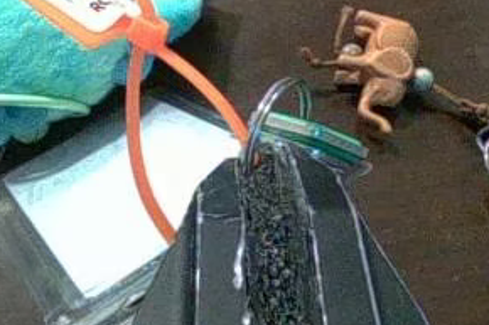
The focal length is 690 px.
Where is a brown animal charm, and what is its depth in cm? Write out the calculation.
Location: (376, 59)
Endpoints: (350, 87), (409, 25)
Span in pixels = sqrt((409 - 350)^2 + (87 - 25)^2) = 86 px
Actual span: about 2.6 cm
Distance = focal length * actual span / span in pixels = 690 * 2.6 / 86 = 20.9 cm
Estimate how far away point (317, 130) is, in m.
0.12
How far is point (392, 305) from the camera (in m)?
0.08
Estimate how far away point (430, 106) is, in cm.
20.9
